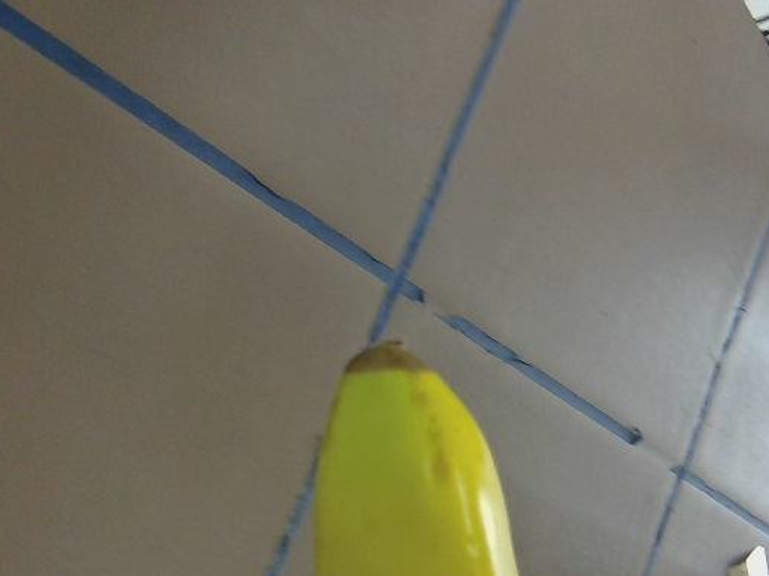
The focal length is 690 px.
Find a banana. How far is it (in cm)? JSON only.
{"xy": [417, 575], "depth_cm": 13.8}
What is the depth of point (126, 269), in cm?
34.1
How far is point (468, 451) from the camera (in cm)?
15.0
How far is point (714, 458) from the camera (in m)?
0.71
